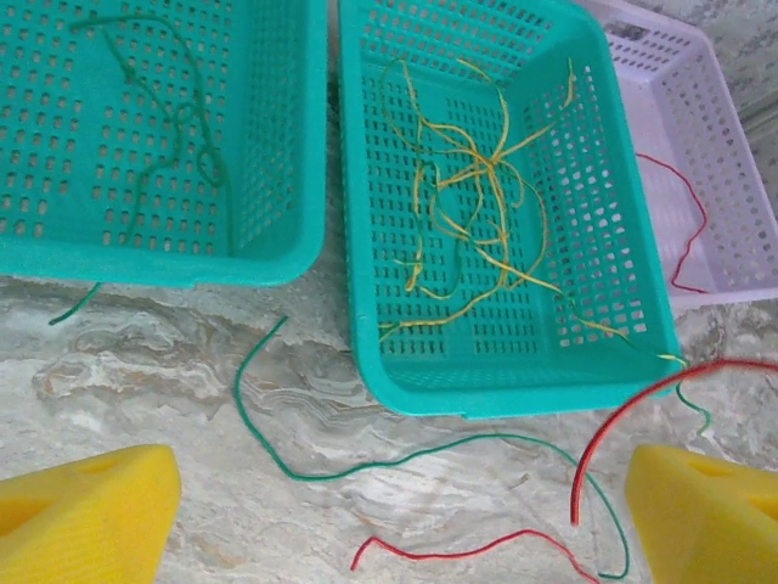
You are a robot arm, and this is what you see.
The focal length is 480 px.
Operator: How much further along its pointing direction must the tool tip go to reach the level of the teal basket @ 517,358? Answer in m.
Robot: 0.288
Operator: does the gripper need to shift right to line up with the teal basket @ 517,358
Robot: Yes.
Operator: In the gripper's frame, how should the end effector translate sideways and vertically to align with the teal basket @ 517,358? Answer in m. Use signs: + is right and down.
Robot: (0.103, 0.162)
